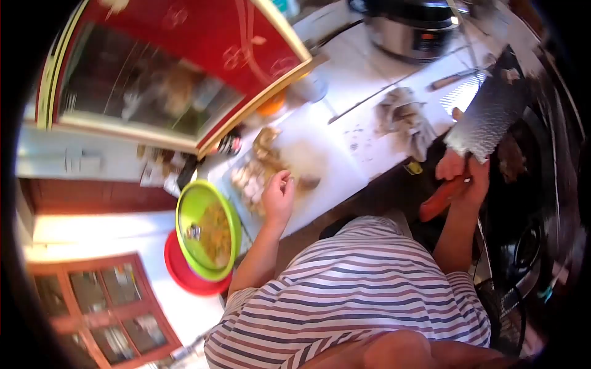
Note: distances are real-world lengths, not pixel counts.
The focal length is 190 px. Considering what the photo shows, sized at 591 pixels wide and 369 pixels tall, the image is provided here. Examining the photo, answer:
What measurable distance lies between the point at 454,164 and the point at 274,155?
1.455 feet

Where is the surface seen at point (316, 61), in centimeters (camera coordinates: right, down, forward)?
(2.7, -30.3, 39.4)

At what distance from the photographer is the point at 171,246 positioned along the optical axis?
4.335 feet

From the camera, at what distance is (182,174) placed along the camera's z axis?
0.69 m

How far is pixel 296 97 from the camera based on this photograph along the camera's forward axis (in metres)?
0.52

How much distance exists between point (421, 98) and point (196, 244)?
953 millimetres

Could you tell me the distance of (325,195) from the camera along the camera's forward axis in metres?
0.51

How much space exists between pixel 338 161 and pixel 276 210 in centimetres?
21.9

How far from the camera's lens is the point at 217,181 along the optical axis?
27.03 inches

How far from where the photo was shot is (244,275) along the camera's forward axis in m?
0.36

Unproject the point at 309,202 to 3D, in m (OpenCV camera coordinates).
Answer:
(0.012, 0.049, 0.518)

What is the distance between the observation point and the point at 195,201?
2.140 feet

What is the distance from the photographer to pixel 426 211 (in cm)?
23.9

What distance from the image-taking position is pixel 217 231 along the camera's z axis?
629 mm

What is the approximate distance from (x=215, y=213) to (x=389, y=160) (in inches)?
24.02

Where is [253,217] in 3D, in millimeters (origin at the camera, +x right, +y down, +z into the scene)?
(-170, 108, 607)

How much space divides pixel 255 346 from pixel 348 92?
0.63 m

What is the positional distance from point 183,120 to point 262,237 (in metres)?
0.58
